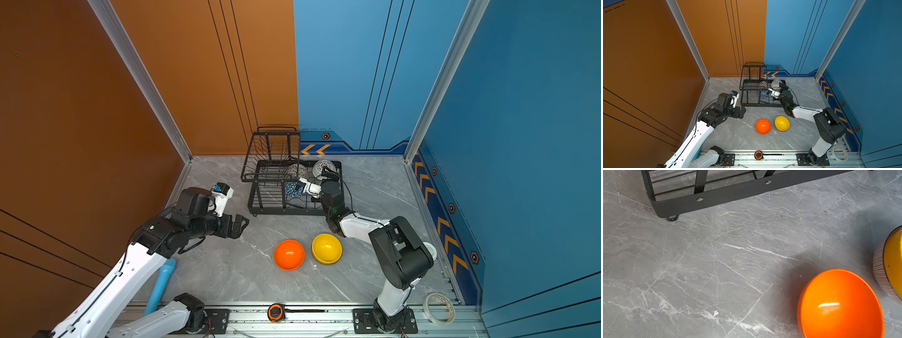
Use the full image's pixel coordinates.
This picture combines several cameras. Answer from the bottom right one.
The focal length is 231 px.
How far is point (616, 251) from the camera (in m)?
0.31
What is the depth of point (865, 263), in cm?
37.1
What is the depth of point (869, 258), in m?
0.38
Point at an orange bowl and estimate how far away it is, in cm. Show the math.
Position in the image: (839, 316)
Opposite edges: (800, 330), (881, 307)
Span in pixels = sqrt((881 - 800)^2 + (330 - 307)^2) = 84 px
True span ≈ 10.8 cm
Depth = focal length * true span / span in pixels = 231 * 10.8 / 84 = 29.7 cm
